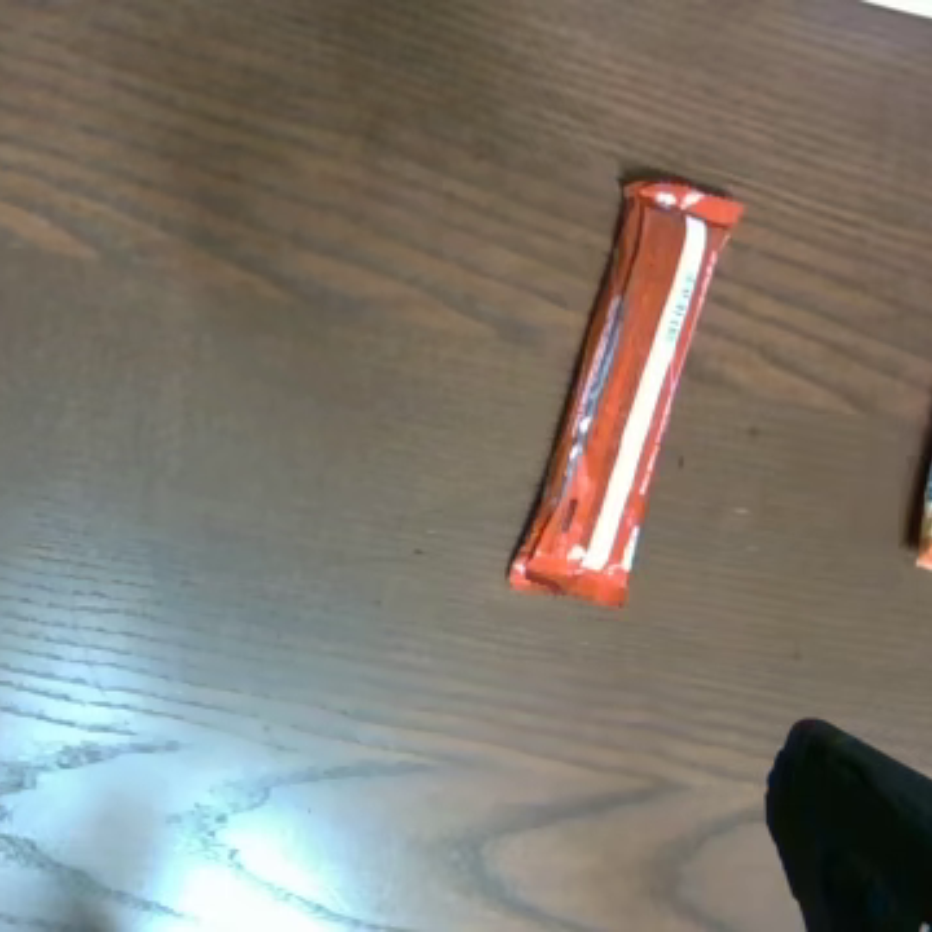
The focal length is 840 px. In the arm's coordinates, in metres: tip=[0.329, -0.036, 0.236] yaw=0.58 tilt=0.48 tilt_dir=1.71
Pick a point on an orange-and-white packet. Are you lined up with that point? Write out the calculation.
Orange-and-white packet: at (576, 555)
Where the gripper would land: (227, 537)
Error right in the picture ≈ 0.142 m
Error up in the picture ≈ -0.008 m
Picture right, in the arm's axes = (cos(yaw), sin(yaw)) = (cos(0.58), sin(0.58)) = (0.836, 0.548)
Picture up, in the arm's axes = (-sin(yaw), cos(yaw)) = (-0.548, 0.836)
Move = error right · picture right + error up · picture up = 0.142 · (0.836, 0.548) + (-0.008) · (-0.548, 0.836) = (0.123, 0.071) m
Goal = tip + move = (0.329, -0.036) + (0.123, 0.071) = (0.452, 0.035) m
Length of the move = √(0.123² + 0.071²) = 0.142 m
Lined up (within 0.02 m)? 0.142 ≥ 0.02, so no
